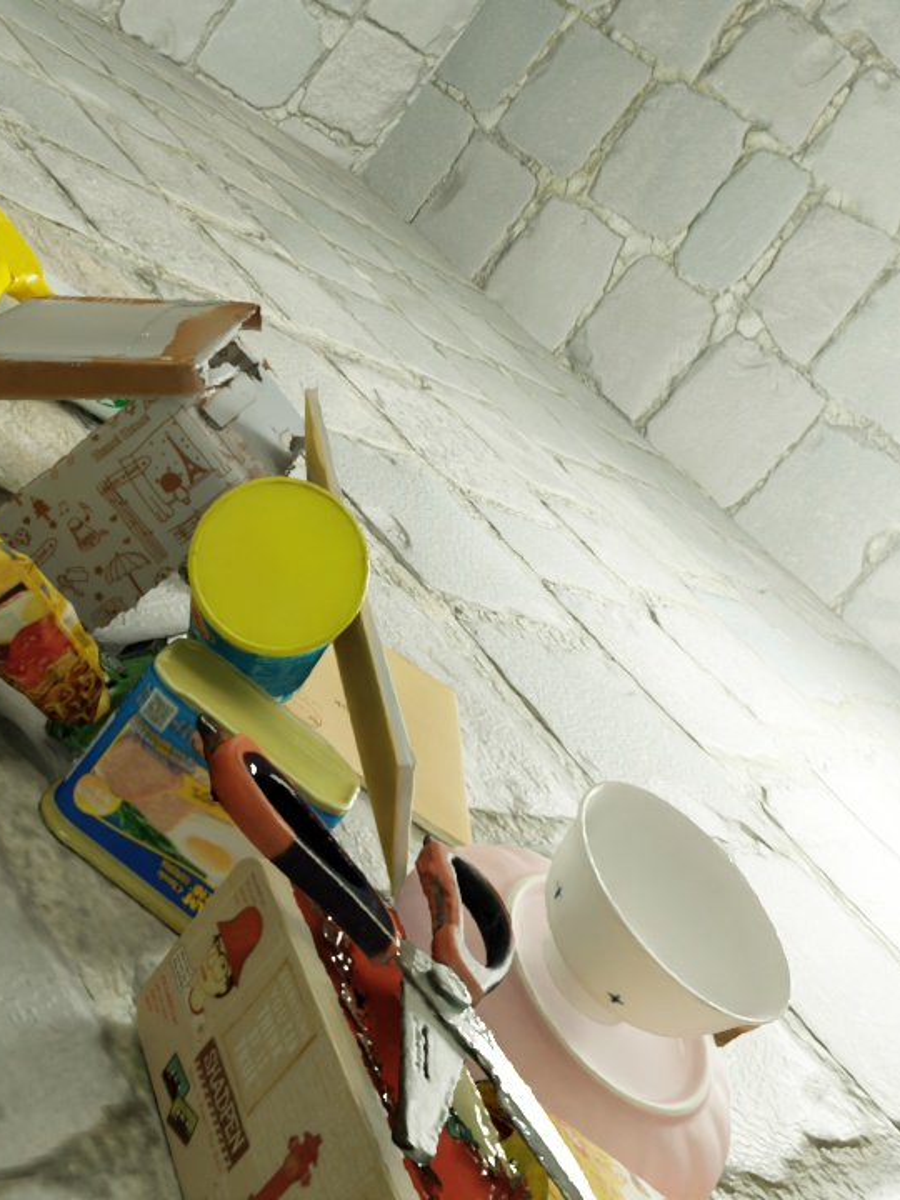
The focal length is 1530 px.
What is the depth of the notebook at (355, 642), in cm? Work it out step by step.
Edges: (303, 392), (409, 864)
Actual size parallel to the image plane: about 23.2 cm
Size in pixels = sqrt((409 - 303)^2 + (864 - 392)^2) = 484 px
Depth = focal length * actual size / size in pixels = 1530 * 23.2 / 484 = 73.3 cm
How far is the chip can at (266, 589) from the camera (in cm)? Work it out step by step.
Edges: (279, 477), (279, 701)
Actual size parallel to the image plane: about 10.2 cm
Size in pixels = 701 - 477 = 224 px
Depth = focal length * actual size / size in pixels = 1530 * 10.2 / 224 = 69.7 cm
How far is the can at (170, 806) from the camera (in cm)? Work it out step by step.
Edges: (145, 668), (339, 822)
Actual size parallel to the image plane: about 10.0 cm
Size in pixels = sqrt((339 - 145)^2 + (822 - 668)^2) = 248 px
Depth = focal length * actual size / size in pixels = 1530 * 10.0 / 248 = 61.7 cm
